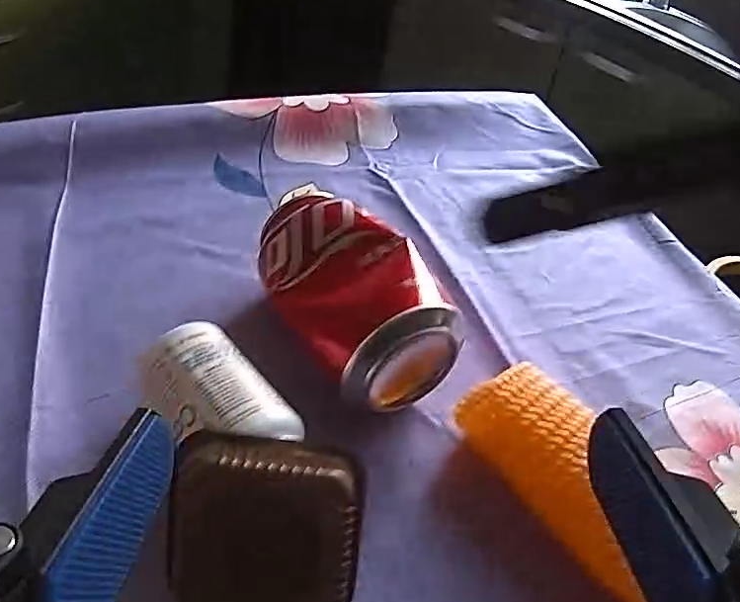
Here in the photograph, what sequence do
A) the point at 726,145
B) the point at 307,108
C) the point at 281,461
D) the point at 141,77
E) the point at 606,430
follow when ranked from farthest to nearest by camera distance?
the point at 141,77, the point at 307,108, the point at 281,461, the point at 726,145, the point at 606,430

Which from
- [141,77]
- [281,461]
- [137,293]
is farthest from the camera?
[141,77]

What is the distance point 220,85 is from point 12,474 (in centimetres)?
167.7

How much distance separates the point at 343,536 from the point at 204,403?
0.07m

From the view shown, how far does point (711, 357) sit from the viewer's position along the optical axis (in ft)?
1.19

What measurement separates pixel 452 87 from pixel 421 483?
100.8 centimetres

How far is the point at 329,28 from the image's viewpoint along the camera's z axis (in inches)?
51.31

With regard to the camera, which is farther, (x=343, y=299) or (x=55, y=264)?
(x=55, y=264)

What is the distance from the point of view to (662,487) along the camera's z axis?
9.1 centimetres

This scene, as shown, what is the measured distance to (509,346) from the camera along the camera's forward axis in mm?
340

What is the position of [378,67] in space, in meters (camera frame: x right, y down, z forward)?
(0.019, -0.502, 1.247)

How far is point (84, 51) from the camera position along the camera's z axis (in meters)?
1.56

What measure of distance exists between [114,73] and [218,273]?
165.4 cm

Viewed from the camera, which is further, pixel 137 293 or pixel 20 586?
pixel 137 293

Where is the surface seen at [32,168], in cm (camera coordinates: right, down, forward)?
(-24.0, -9.0, 37.6)

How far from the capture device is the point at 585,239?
0.45m

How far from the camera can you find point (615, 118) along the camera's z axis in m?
0.91

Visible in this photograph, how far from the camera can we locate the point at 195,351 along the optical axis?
0.779 ft

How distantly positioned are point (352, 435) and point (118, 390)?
0.11m

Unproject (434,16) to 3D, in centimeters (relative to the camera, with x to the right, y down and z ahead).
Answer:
(12.4, -55.0, 108.5)

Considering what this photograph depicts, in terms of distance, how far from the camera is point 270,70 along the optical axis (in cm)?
152.2

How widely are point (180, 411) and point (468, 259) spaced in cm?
23.2

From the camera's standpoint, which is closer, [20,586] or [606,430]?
[20,586]
